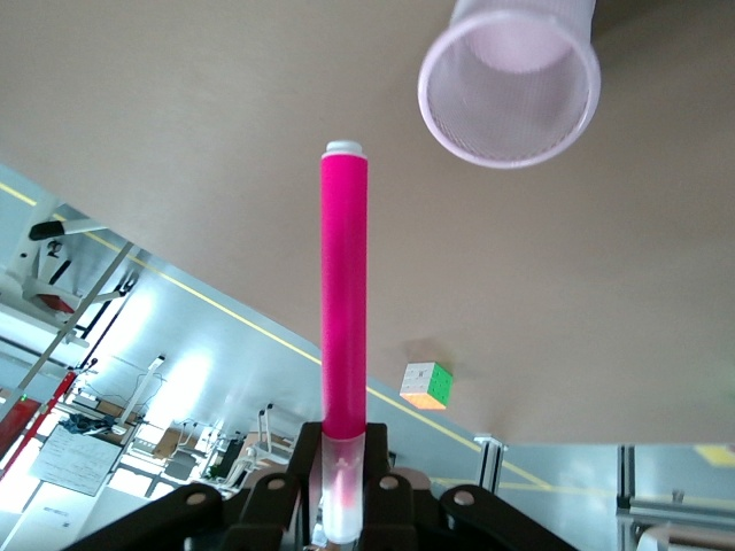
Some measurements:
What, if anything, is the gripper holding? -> The gripper is holding a bright pink marker with a clear, whitish end.
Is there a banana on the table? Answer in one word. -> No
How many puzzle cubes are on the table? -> Just one
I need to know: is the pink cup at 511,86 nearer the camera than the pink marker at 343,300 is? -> No
